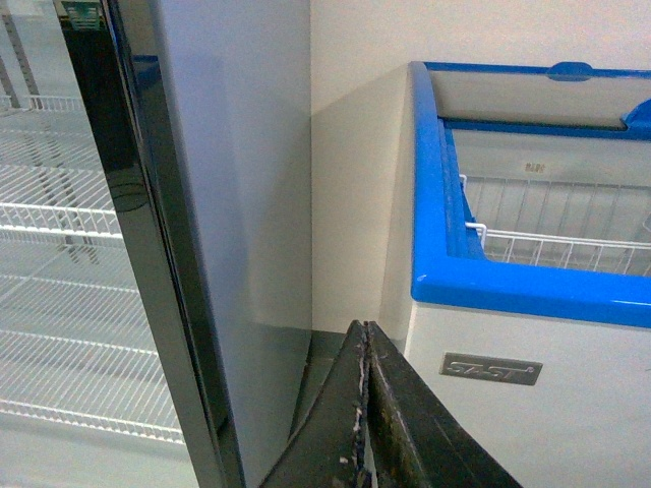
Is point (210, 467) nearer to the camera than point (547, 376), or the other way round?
Point (547, 376)

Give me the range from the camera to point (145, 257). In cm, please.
30.2 cm

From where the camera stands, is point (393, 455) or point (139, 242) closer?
Point (393, 455)

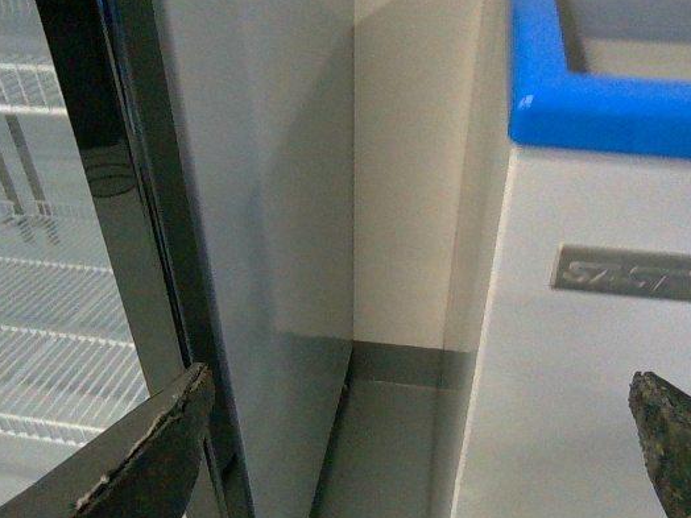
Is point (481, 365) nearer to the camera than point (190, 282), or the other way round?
Point (481, 365)

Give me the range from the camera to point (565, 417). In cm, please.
28.8 cm

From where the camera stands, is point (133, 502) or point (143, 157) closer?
Point (133, 502)

